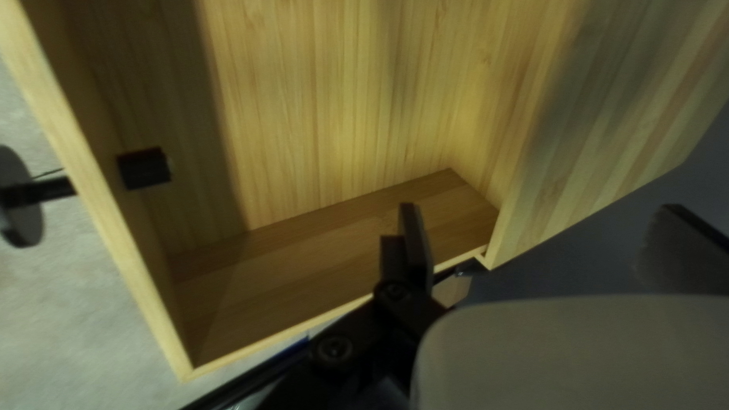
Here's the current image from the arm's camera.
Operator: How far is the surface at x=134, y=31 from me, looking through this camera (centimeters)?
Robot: 13.1 centimeters.
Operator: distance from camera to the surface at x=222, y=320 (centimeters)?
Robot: 16.7 centimeters.
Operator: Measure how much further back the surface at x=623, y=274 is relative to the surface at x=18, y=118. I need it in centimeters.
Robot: 28.7 centimeters.
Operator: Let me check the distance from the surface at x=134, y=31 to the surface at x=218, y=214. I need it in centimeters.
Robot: 8.4 centimeters.
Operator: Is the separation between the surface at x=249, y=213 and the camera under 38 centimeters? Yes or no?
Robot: Yes.
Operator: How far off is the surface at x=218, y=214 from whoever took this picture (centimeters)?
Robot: 18.9 centimeters.
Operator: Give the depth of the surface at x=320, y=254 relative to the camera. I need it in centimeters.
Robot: 19.6 centimeters.
